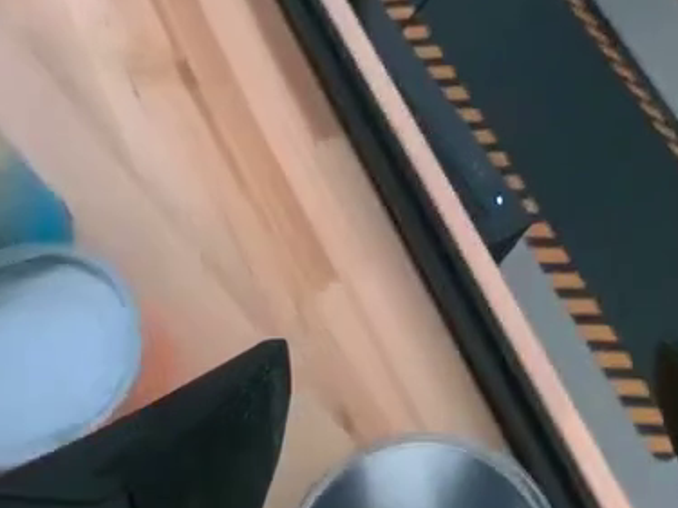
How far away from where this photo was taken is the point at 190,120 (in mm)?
335

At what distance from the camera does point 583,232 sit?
1.254 metres

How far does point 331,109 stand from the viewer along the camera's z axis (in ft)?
1.124

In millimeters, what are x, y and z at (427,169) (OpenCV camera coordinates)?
(49, -46, 315)

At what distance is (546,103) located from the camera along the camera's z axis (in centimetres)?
138.5

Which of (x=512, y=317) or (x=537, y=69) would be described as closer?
(x=512, y=317)

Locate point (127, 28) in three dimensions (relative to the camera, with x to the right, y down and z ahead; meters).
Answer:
(-0.118, -0.129, 0.355)

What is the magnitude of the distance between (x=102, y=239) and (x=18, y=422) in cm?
9.7

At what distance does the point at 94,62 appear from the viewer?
345mm

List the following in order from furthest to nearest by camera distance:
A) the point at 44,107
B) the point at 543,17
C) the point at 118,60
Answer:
the point at 543,17, the point at 118,60, the point at 44,107

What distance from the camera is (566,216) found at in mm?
1268

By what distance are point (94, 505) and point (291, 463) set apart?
0.223 m

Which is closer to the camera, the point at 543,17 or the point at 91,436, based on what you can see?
the point at 91,436

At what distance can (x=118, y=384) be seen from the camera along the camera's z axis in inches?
7.37

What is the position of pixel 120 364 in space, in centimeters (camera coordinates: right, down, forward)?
(-6.6, 3.4, 19.0)

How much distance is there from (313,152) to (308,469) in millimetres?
166

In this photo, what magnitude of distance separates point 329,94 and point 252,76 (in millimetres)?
46

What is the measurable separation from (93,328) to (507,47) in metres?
1.454

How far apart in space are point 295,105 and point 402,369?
0.161 metres

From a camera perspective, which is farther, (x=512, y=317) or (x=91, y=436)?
(x=512, y=317)

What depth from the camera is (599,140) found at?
53.23 inches

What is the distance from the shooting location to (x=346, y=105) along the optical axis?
32.9cm

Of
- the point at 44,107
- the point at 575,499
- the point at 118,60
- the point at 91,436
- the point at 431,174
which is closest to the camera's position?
the point at 91,436
